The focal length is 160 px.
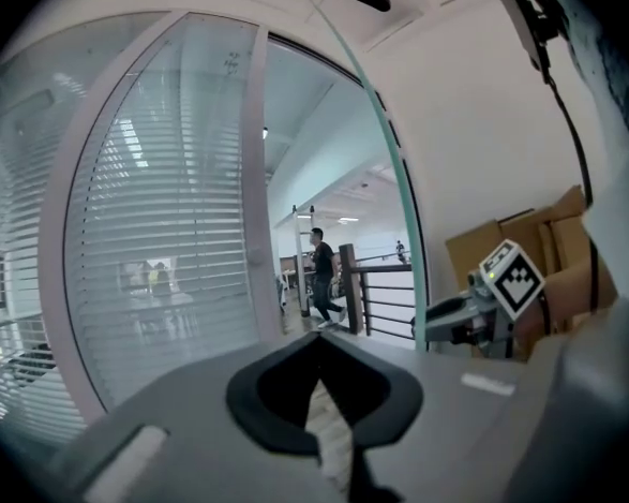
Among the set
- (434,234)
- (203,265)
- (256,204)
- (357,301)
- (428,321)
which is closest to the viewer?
(428,321)

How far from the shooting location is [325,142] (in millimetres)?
1979

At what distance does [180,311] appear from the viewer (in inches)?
8.72

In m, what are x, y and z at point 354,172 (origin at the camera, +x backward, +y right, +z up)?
(-1.739, 0.463, 0.921)

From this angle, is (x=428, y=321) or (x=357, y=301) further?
(x=357, y=301)

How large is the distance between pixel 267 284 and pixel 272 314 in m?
0.063

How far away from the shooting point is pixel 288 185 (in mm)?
2933

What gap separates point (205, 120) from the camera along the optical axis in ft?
0.855

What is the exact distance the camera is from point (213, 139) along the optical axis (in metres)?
0.274

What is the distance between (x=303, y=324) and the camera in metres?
2.498

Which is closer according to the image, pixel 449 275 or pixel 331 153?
pixel 449 275

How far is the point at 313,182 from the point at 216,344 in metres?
2.377

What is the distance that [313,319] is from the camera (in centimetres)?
268.4

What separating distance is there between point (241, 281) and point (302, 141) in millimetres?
2876

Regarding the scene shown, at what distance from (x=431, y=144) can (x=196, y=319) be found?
1.450 metres

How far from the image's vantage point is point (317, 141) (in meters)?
2.111

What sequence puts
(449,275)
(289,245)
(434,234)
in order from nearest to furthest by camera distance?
(449,275), (434,234), (289,245)

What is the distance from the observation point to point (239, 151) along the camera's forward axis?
12.04 inches

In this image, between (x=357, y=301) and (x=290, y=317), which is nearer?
(x=357, y=301)

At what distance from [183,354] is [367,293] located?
5.669 feet

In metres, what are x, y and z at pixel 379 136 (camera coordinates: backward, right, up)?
(-1.339, 0.651, 1.131)

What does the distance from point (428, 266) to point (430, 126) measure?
974 mm

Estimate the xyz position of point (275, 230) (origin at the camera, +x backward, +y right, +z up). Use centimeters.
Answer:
(-381.8, -93.3, 52.3)
